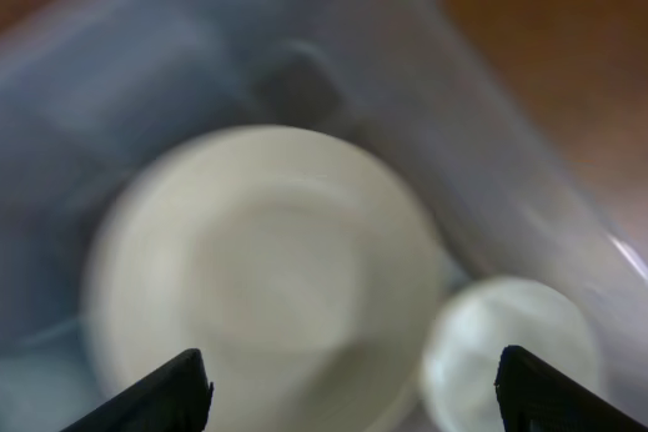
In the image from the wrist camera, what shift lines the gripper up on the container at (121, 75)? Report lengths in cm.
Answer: Left 13.0 cm, then up 4.9 cm
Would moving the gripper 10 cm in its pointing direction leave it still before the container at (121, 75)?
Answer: Yes
